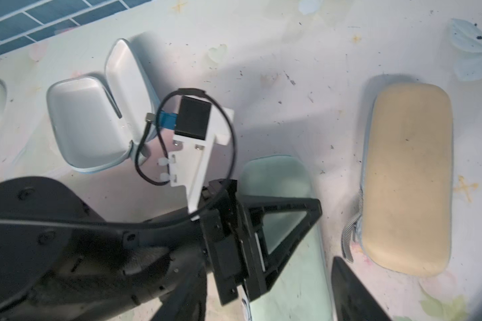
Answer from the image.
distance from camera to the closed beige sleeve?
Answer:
215mm
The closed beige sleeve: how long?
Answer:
176mm
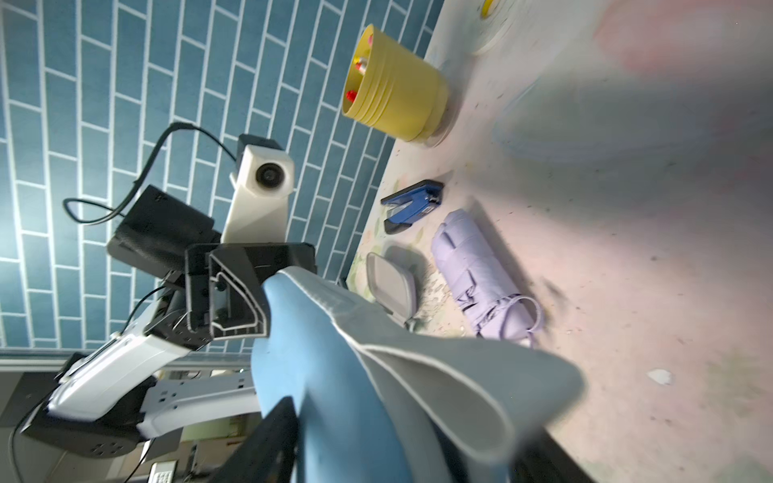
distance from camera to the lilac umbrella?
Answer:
289mm
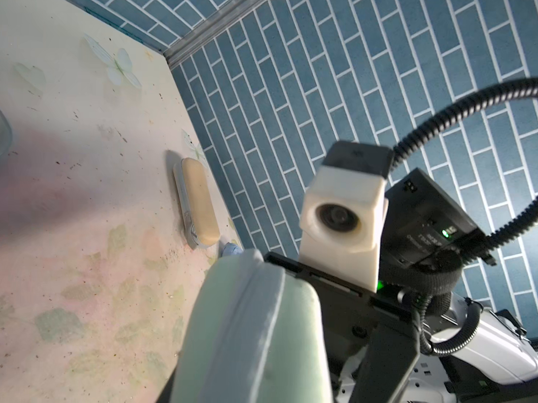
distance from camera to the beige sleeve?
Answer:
471mm
